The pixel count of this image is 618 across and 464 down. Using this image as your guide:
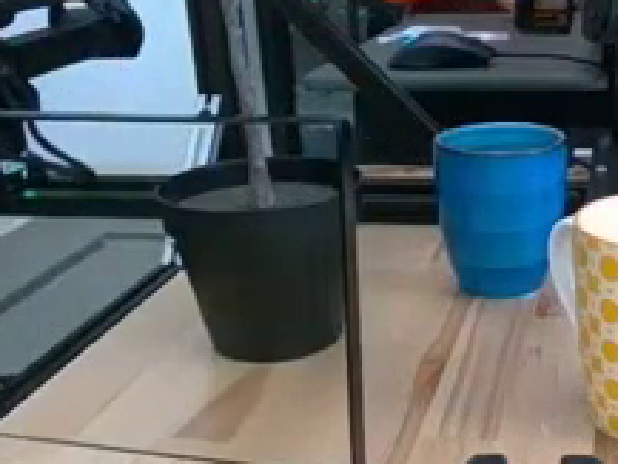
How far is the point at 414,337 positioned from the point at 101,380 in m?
0.184

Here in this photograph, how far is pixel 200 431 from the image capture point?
48.1 cm

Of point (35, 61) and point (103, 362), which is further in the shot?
point (35, 61)

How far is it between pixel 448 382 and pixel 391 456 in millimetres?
79

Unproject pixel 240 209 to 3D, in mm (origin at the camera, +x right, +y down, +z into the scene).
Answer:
(-34, -11, 515)

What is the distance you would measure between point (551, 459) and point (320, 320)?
0.175m

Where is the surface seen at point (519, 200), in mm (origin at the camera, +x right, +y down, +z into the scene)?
(133, -20, 577)

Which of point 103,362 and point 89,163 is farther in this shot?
point 89,163

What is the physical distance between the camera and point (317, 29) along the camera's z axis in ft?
2.452

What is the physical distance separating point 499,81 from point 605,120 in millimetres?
123

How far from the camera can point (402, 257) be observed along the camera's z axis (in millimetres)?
702

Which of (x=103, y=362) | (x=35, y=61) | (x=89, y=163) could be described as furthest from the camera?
(x=89, y=163)

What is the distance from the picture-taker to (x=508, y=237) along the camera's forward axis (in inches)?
23.13

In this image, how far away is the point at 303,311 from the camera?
0.539m

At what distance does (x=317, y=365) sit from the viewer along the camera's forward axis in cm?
54.0

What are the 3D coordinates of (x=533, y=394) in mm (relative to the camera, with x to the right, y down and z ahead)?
(121, 87, 484)

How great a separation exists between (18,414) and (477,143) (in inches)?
13.10

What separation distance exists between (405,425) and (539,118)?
0.628 m

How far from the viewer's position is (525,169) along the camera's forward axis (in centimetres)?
56.8

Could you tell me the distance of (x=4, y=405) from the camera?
20.77 inches

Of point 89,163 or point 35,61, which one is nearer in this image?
point 35,61

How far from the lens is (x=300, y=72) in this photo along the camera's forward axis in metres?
0.854

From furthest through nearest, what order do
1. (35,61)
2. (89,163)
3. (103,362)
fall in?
(89,163)
(35,61)
(103,362)
